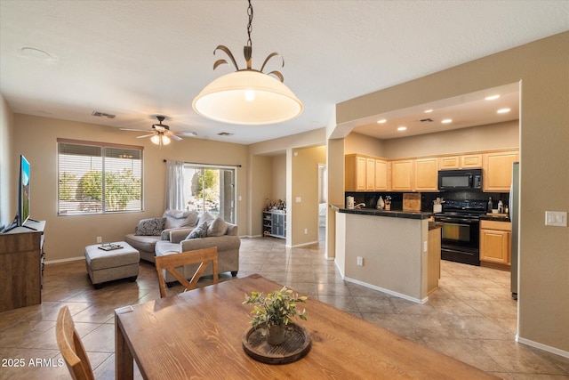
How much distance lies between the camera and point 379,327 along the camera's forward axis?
4.17 ft

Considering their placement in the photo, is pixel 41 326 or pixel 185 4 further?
pixel 41 326

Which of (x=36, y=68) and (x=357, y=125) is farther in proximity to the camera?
(x=357, y=125)

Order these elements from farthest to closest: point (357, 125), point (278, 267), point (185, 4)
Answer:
point (278, 267)
point (357, 125)
point (185, 4)

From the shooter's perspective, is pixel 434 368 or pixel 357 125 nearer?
pixel 434 368

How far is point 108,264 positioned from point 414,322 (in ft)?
13.0

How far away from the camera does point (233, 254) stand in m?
4.21

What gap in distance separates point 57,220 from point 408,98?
6257 mm

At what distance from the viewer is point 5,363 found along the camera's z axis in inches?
82.0

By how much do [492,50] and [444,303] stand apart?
280cm

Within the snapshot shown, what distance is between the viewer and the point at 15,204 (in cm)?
464

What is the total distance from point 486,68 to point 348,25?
60.1 inches

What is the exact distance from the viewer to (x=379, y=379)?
0.92 meters

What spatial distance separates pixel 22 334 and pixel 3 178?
246cm

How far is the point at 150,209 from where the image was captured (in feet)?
19.5

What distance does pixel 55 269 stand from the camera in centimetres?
451

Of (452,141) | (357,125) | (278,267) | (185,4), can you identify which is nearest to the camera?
(185,4)

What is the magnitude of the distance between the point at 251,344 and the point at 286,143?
5.60m

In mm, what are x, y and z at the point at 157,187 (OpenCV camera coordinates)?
(-2939, -62, 6047)

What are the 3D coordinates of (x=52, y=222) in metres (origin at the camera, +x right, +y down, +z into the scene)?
(-4.33, 0.62, 4.88)

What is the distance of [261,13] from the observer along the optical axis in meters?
1.96

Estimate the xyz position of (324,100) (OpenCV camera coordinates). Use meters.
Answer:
(0.59, -1.31, 3.81)

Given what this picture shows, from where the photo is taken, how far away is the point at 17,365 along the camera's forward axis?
2070 millimetres
